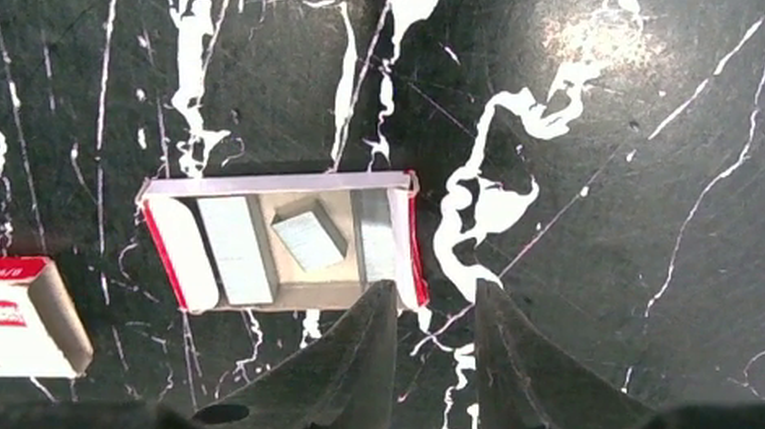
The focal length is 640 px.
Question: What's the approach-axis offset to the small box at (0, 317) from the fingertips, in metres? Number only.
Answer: 0.010

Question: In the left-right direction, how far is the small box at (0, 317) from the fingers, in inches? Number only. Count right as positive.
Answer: -4.8

